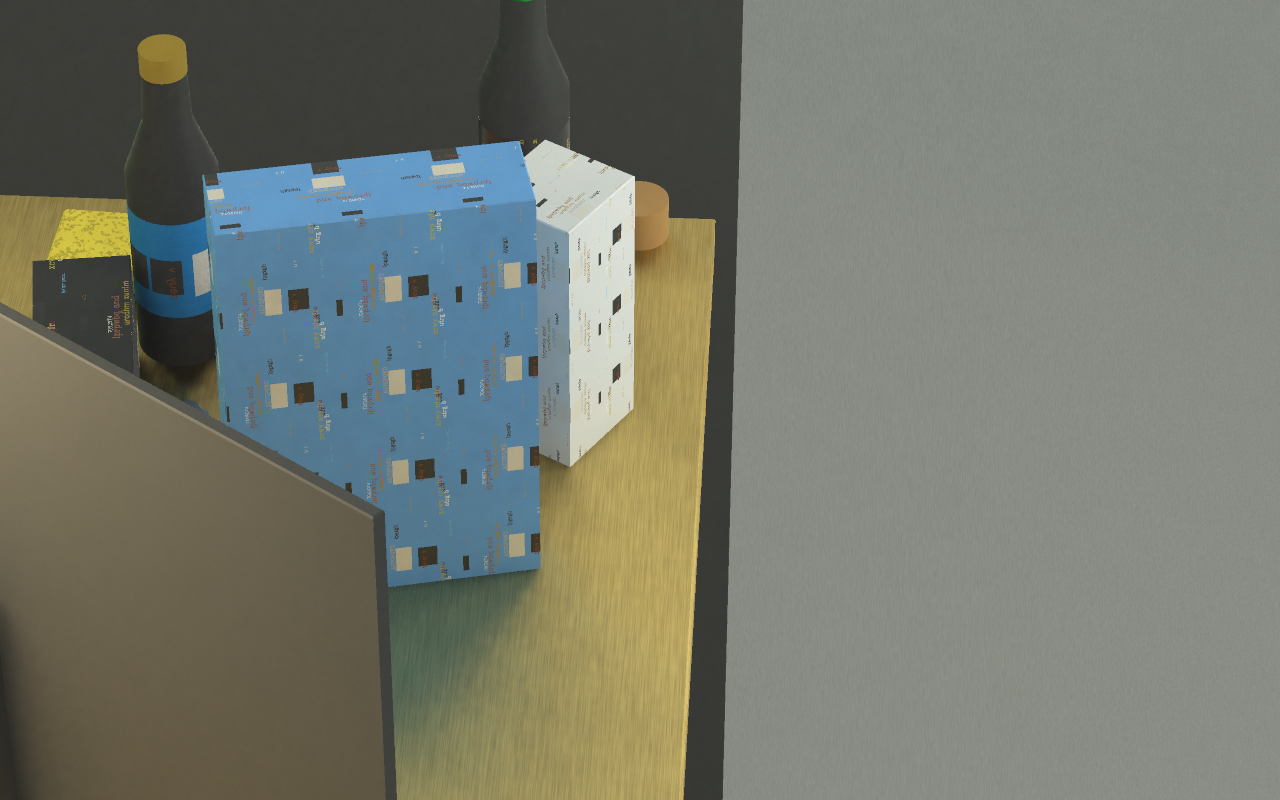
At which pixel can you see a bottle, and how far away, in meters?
(169, 211), 2.698 meters

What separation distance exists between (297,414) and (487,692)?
202mm

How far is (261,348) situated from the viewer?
2477mm

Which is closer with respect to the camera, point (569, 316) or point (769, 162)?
point (569, 316)

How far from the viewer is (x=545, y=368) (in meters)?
2.663

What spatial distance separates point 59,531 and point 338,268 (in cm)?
37.5

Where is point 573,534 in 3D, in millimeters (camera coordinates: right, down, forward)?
(-41, 84, 2653)

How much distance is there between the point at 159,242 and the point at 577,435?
0.294 m

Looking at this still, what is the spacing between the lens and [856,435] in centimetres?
418.5

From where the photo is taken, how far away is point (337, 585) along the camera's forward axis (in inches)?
78.31

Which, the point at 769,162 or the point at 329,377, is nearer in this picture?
the point at 329,377

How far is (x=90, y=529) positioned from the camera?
2103mm

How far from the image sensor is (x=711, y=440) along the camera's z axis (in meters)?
3.469

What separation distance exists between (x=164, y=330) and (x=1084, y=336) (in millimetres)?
1721

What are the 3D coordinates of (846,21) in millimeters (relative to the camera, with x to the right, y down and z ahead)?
(229, -420, 4734)

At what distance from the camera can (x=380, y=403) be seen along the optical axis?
2.520m

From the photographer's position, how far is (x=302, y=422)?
2518 millimetres

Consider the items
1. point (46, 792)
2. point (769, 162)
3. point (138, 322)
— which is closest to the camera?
point (46, 792)
